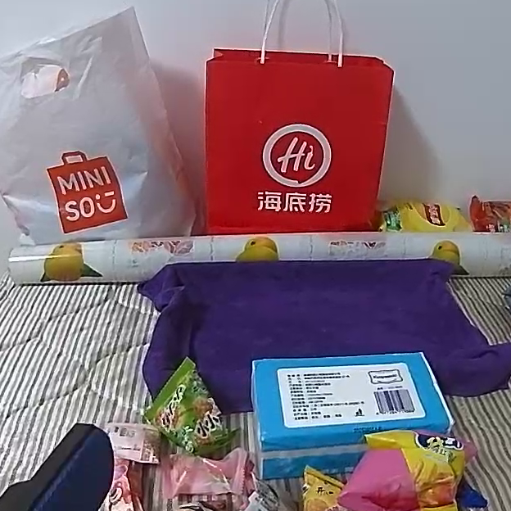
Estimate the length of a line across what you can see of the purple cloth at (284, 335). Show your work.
True size ≈ 34.6 cm
Endpoints: (150, 339), (478, 330)
Size in the image = √((478 - 150)² + (339 - 330)²) = 328 px
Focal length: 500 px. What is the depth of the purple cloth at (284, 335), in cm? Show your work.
Distance = focal length · true size / size in the image = 500 · 34.6 / 328 = 52.7 cm
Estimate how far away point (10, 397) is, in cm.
42.2
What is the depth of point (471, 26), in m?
0.659
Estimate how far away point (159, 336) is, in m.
0.471
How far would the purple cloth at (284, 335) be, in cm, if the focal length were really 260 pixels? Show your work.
Distance = focal length · true size / size in the image = 260 · 34.6 / 328 = 27.4 cm
